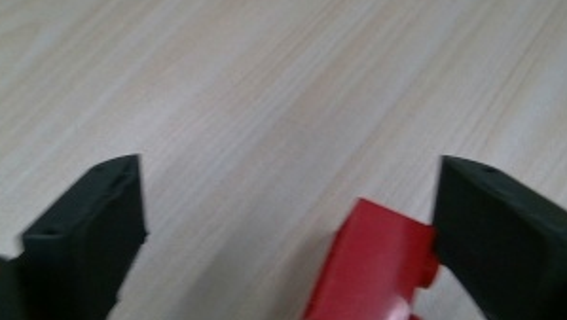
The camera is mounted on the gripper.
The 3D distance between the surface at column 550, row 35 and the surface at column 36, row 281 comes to 189 mm.
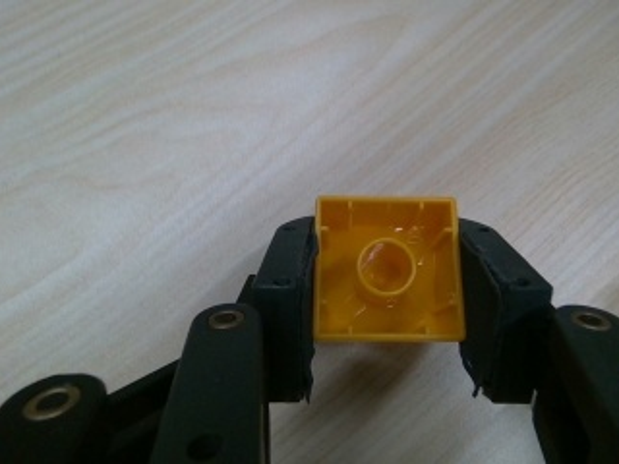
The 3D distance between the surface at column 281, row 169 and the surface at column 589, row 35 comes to 120 mm.
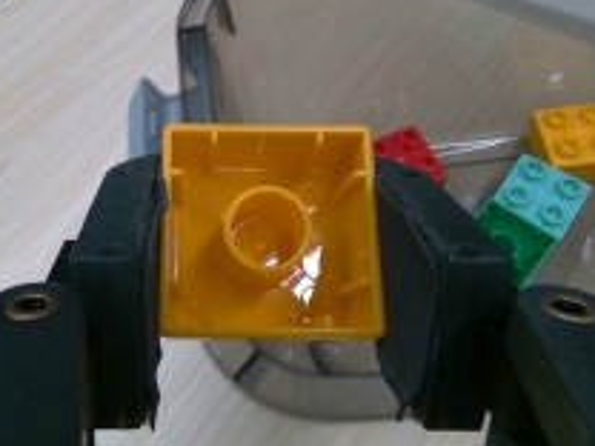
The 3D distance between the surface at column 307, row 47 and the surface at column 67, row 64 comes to 187 mm.
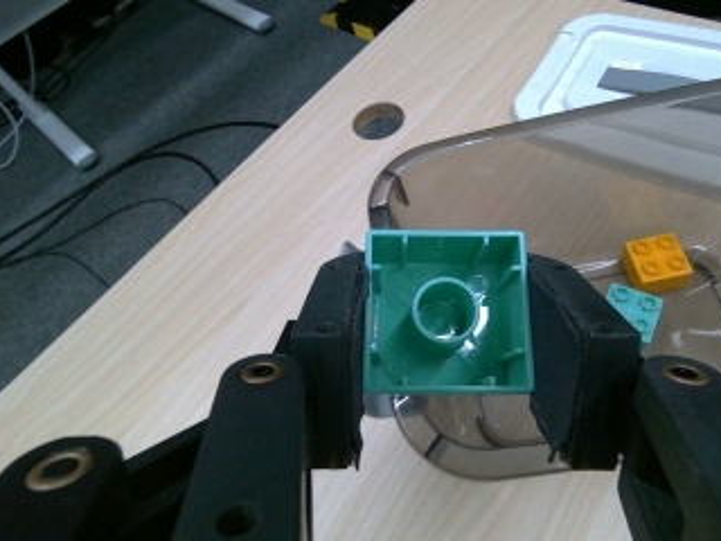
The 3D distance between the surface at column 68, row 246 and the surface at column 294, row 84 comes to 790 mm.
